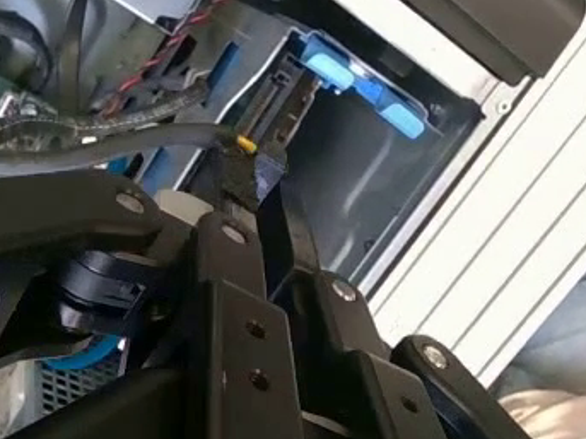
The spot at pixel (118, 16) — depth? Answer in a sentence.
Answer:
Measured from the camera, the spot at pixel (118, 16) is 32.0 cm away.
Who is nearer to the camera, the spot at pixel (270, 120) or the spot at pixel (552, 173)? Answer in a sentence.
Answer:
Of the spot at pixel (552, 173) and the spot at pixel (270, 120), the one nearer the lens is the spot at pixel (270, 120).
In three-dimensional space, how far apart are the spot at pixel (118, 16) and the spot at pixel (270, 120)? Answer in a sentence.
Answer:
The real-world distance between the spot at pixel (118, 16) and the spot at pixel (270, 120) is approximately 14.7 cm.
